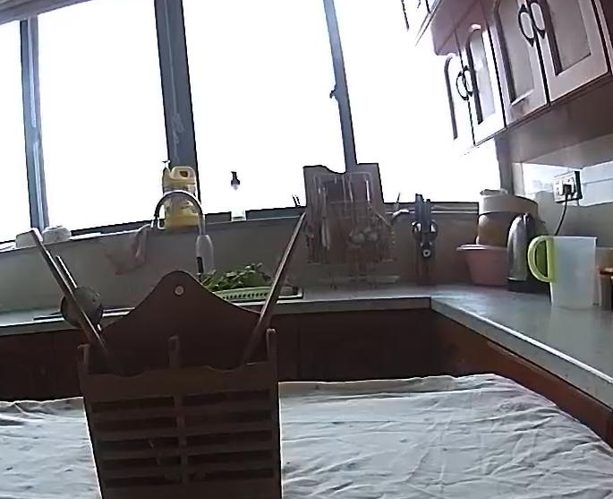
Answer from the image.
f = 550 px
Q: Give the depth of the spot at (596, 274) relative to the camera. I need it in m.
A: Close to 1.160 meters.
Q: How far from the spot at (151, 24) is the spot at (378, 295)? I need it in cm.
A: My estimate is 157.9 centimeters.
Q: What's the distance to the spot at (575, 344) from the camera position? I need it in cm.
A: 72.9 centimeters, roughly.
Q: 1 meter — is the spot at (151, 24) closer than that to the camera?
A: nope
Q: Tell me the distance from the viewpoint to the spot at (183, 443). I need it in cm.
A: Depth: 37.9 centimeters.
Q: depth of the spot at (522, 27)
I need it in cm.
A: Around 122.2 centimeters.
